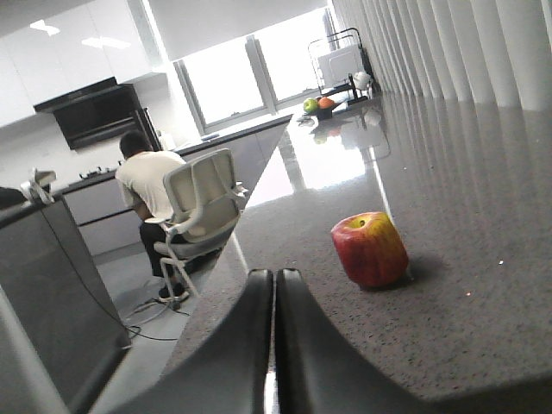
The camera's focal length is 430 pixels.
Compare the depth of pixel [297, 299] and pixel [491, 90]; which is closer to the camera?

pixel [297, 299]

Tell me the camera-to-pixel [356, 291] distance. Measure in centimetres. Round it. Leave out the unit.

42

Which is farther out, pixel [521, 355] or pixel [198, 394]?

pixel [521, 355]

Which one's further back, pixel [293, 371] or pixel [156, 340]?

pixel [156, 340]

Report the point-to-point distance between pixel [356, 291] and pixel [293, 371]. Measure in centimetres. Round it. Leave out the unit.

36

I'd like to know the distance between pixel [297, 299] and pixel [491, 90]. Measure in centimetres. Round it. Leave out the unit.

126

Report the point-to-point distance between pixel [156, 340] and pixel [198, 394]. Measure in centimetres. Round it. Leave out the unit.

253

